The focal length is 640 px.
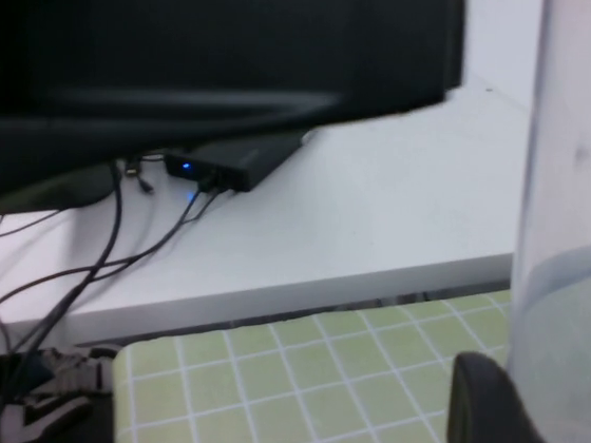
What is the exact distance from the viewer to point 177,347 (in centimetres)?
45.8

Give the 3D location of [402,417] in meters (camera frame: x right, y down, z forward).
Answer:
(0.068, 0.125, 0.408)

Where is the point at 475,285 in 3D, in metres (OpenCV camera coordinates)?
(0.158, 0.056, 0.559)

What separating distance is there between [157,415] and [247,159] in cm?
29.0

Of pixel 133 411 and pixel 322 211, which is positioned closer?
pixel 133 411

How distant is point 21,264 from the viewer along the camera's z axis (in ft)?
1.733

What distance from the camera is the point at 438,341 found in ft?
1.533

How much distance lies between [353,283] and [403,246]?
6.3cm

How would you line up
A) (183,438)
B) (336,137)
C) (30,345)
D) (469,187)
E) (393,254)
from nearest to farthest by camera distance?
(183,438) < (30,345) < (393,254) < (469,187) < (336,137)

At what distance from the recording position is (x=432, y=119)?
0.794 meters

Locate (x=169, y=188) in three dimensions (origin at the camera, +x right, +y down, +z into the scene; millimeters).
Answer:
(-126, -33, 640)

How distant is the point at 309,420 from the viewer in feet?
1.325

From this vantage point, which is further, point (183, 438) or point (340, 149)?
point (340, 149)

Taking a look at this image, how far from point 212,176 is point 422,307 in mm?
245

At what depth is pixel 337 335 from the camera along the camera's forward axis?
470mm

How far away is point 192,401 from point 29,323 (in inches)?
5.69

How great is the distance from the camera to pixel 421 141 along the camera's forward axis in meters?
0.737

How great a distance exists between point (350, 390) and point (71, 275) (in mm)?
241

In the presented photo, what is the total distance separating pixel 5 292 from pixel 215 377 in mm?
185

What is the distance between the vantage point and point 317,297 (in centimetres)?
51.9

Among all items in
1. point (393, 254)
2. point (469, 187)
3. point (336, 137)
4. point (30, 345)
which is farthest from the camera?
point (336, 137)

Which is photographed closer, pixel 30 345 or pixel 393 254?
pixel 30 345

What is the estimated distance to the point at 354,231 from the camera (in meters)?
0.571
